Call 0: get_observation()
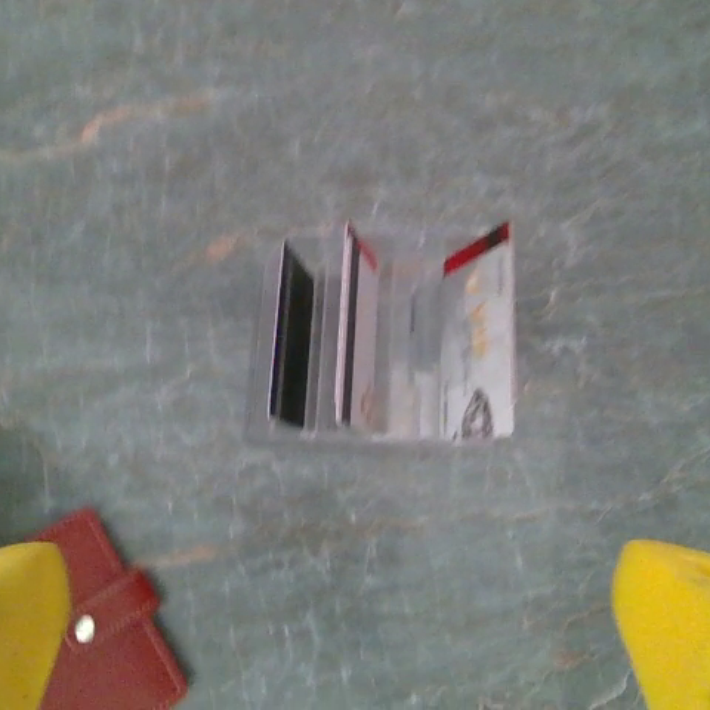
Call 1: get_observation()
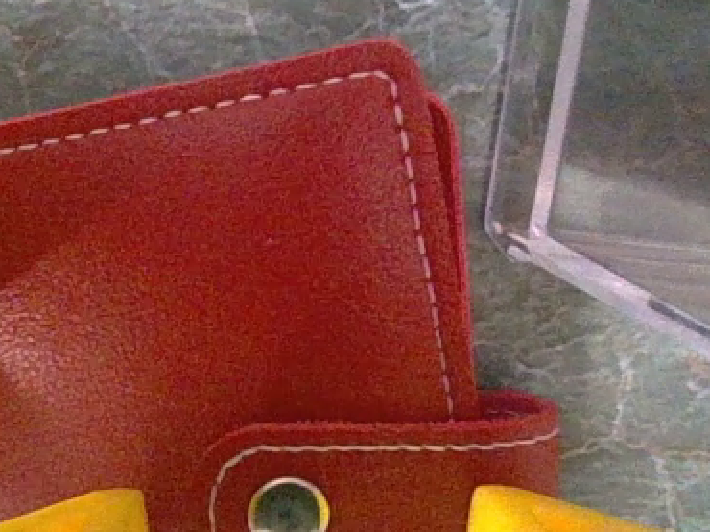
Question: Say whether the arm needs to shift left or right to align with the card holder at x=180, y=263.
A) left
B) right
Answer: A)

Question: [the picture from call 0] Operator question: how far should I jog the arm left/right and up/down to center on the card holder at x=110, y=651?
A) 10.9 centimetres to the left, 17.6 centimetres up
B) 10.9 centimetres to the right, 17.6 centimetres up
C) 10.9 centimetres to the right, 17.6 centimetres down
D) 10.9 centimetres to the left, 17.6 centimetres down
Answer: D)

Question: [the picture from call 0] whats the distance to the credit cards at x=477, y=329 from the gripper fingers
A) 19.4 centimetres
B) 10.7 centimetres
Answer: A)

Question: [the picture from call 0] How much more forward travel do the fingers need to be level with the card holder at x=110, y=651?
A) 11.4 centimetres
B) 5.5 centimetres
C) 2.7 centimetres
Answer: A)

